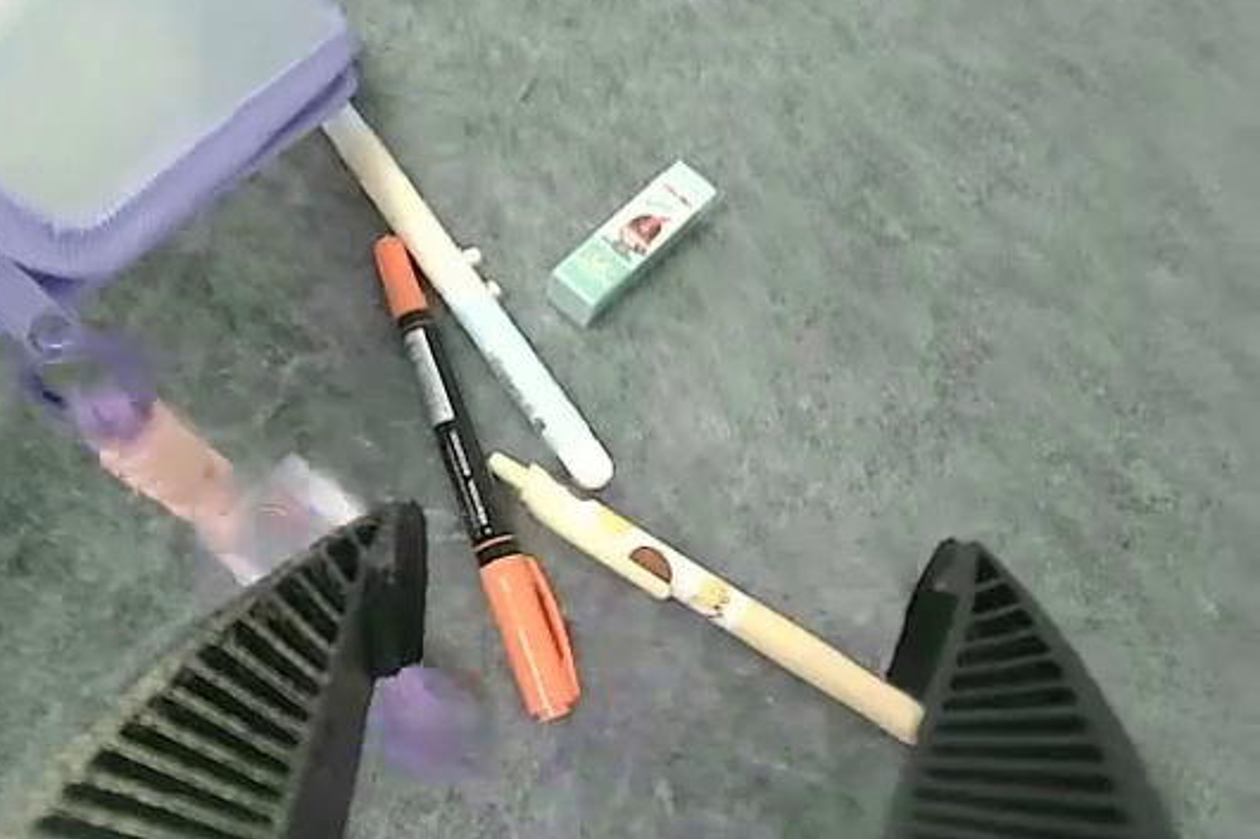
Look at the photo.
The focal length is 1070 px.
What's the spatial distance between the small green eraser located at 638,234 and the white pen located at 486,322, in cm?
About 5.5 cm.
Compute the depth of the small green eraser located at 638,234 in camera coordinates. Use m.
About 0.324 m.
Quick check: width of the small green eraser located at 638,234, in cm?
About 2.0 cm.
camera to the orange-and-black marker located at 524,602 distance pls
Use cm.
About 27.4 cm.
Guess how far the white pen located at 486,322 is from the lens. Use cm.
About 31.1 cm.
